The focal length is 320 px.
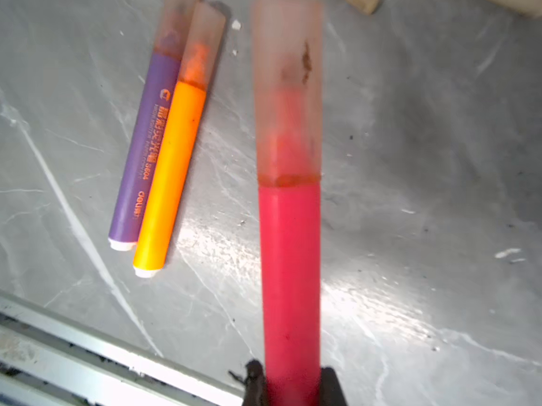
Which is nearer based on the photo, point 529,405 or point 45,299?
point 529,405

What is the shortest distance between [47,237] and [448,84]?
0.234m

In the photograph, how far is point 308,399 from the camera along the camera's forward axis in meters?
0.078

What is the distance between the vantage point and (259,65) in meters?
0.070

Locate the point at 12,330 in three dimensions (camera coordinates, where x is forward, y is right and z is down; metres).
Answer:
(0.208, -0.159, 0.074)

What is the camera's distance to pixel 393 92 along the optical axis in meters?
0.155

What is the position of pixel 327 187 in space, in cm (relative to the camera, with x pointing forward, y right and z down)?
(16.6, 3.1, -0.8)

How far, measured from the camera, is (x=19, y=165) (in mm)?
192

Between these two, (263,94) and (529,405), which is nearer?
(263,94)

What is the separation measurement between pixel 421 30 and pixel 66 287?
237 millimetres

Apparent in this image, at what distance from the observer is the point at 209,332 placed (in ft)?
0.615

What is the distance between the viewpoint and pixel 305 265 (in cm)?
7.3

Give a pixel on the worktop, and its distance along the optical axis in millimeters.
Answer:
[504, 177], 151 millimeters

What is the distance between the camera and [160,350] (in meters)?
0.194

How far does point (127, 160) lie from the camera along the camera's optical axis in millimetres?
169

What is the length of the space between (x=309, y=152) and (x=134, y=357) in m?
0.182

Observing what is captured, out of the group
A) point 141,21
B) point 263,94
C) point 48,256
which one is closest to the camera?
point 263,94

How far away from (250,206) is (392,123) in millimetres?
83
